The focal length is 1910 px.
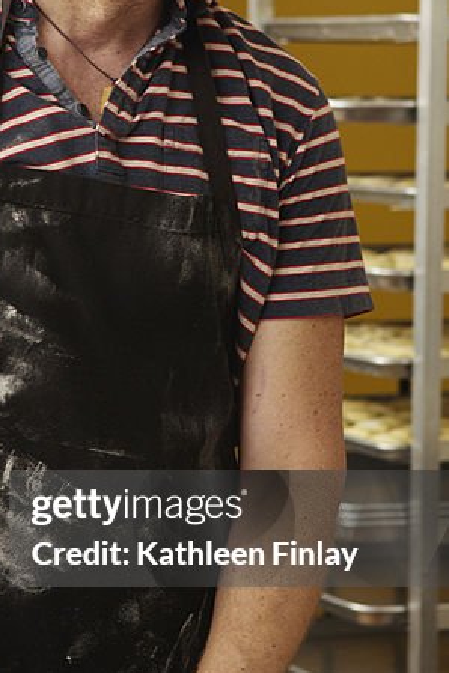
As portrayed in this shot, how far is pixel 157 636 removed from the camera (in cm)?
193

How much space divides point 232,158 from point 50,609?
0.49 m

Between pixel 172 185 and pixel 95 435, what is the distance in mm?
263

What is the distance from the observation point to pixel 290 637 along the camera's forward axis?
1892mm

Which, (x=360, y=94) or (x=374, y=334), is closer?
(x=374, y=334)

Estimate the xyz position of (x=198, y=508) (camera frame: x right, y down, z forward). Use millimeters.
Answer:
(-27, 172, 1922)

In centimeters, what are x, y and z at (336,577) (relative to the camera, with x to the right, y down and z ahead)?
(20, 42, 338)

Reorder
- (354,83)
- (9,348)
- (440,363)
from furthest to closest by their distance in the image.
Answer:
1. (354,83)
2. (440,363)
3. (9,348)

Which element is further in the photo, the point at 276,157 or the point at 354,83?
the point at 354,83

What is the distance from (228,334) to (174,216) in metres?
0.14

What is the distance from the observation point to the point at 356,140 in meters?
4.39

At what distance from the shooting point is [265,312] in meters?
1.98

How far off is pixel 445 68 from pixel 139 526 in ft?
4.79

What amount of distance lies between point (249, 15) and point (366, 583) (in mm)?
1218

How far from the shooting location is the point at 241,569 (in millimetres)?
1924

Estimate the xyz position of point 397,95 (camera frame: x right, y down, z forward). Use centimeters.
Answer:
(40, -56, 445)

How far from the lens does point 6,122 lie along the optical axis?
6.06 ft

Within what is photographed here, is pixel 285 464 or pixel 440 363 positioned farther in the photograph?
pixel 440 363

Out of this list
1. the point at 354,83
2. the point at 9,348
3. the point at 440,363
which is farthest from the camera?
the point at 354,83

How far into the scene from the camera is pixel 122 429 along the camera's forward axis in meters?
1.88

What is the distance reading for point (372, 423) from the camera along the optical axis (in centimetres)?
338

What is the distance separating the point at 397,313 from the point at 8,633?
8.79 feet

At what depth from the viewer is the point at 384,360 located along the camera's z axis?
323 centimetres
